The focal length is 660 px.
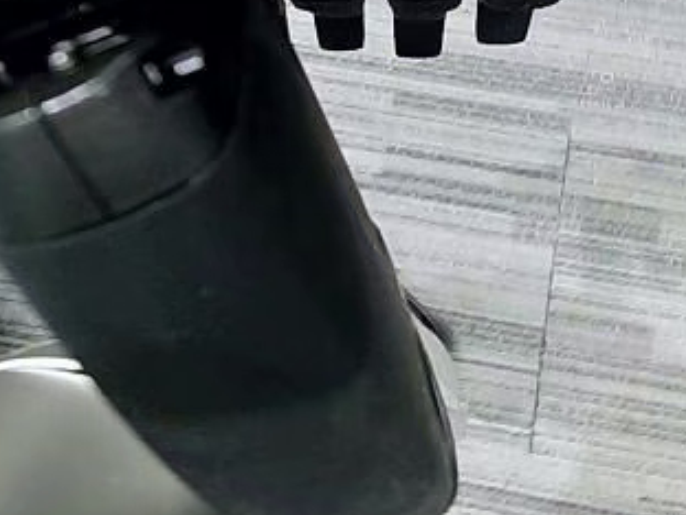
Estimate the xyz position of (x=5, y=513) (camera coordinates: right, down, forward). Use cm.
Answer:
(-6.5, 4.9, 13.9)

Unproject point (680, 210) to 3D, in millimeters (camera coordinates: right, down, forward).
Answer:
(337, -47, 642)

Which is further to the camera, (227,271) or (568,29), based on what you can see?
(568,29)

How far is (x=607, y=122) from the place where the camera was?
0.656 m

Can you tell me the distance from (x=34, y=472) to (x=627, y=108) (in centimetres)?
65.0

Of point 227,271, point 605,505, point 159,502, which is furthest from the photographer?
point 605,505

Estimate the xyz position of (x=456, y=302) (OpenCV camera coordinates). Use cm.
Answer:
(11.2, 4.3, 65.6)

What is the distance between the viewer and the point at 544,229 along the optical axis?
2.145ft

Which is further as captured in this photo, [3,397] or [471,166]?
[471,166]

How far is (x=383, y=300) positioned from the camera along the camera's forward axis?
86mm

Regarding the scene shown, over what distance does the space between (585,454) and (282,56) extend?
2.114 feet

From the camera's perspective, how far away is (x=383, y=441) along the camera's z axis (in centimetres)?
9.6

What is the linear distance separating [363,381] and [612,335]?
2.005 feet

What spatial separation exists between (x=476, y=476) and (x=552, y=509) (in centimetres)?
7.5

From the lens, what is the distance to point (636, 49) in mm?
660

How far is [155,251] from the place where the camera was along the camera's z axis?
0.207 feet

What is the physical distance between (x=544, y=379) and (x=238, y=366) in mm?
610

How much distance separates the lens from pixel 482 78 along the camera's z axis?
2.212ft

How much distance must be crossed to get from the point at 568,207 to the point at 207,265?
637mm

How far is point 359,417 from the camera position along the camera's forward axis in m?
0.090

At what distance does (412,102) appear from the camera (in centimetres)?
67.9

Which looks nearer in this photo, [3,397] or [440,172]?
[3,397]

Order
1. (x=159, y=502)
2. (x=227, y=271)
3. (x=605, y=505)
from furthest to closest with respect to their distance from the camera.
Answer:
(x=605, y=505) → (x=159, y=502) → (x=227, y=271)
